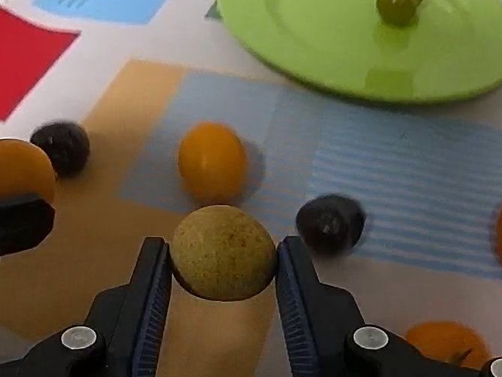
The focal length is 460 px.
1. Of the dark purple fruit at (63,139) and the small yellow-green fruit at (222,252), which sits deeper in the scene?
The farther one is the dark purple fruit.
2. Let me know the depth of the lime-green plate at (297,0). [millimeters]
Close to 331 mm.
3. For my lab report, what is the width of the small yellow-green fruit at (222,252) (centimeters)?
That'd be about 2.5 cm.
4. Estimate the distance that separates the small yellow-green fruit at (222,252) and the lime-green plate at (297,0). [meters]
Around 0.263 m.
